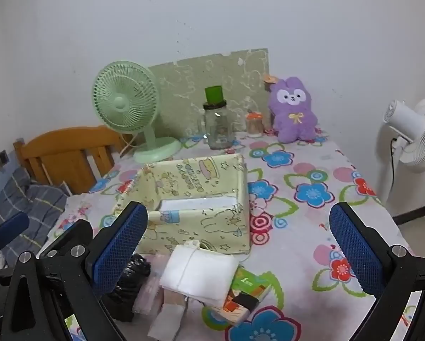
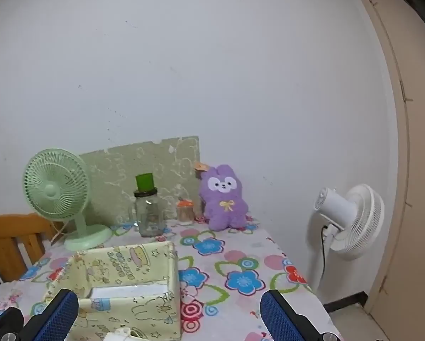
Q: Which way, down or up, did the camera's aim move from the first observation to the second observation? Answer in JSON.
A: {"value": "up"}
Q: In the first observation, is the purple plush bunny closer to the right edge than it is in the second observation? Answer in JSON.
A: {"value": "yes"}
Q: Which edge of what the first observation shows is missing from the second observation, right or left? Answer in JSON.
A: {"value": "left"}
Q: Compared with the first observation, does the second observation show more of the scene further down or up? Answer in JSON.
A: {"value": "up"}
